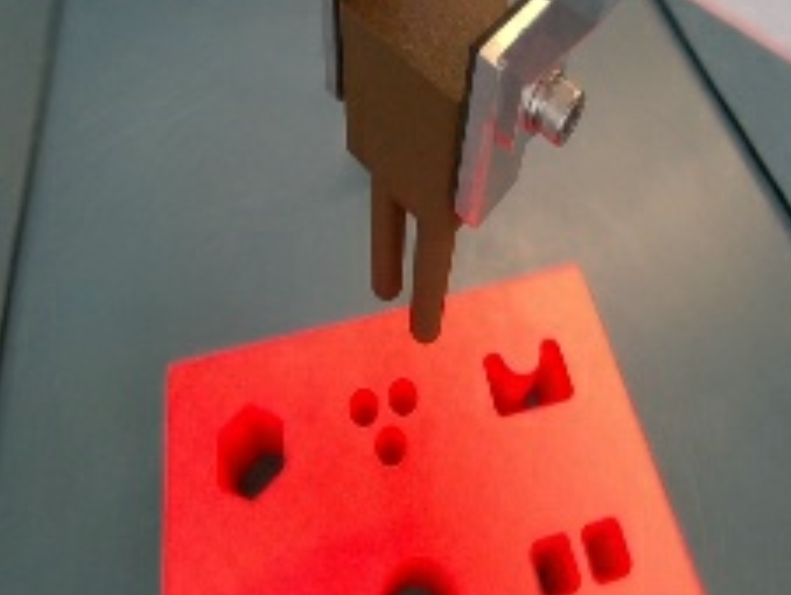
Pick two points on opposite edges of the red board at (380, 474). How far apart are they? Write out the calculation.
Actual span ~ 23.1 cm
Opposite edges: (169, 474), (656, 474)
Span in the image = 656 - 169 = 487 px
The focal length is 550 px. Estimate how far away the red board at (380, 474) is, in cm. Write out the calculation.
Distance from the camera = focal length * actual span / span in the image = 550 * 23.1 / 487 = 26.1 cm
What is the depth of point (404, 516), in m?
0.25
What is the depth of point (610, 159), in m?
0.41
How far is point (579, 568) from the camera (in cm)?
23.9
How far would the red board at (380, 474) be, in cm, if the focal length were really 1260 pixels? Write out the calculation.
Distance from the camera = focal length * actual span / span in the image = 1260 * 23.1 / 487 = 59.8 cm
